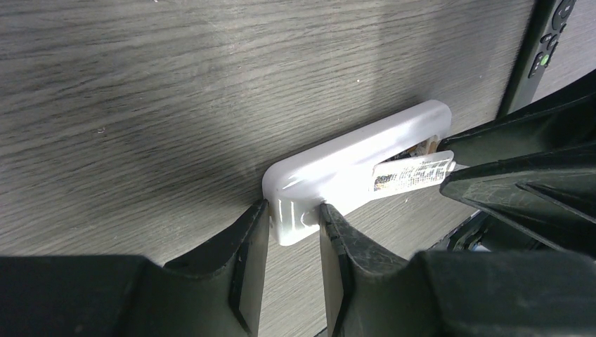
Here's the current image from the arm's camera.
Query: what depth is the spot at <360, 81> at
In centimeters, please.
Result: about 15.2 centimeters
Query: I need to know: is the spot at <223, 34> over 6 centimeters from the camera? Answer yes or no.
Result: yes
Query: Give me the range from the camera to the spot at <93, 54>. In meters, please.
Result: about 0.083 meters
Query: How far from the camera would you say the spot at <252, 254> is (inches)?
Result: about 3.6 inches
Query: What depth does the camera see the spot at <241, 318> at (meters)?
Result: about 0.076 meters
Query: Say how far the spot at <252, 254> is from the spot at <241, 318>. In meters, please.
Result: about 0.020 meters
